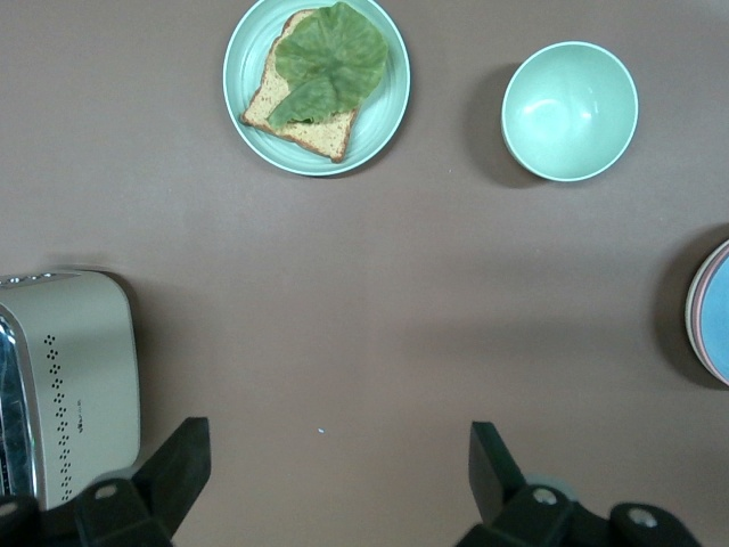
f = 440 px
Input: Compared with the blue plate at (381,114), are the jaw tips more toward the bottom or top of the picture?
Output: The jaw tips are nearer the bottom of the picture than the blue plate at (381,114).
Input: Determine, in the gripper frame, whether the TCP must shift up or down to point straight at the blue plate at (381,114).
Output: Move the gripper up.
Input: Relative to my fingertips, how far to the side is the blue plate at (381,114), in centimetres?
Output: That's 2.4 centimetres to the right.
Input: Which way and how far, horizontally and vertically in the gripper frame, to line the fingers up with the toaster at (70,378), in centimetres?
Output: It's 26.1 centimetres to the left and 5.0 centimetres down.
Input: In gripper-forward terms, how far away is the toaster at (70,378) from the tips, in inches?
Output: About 9.1 inches, forward only.
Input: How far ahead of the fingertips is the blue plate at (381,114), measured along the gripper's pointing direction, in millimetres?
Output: 335 millimetres ahead.
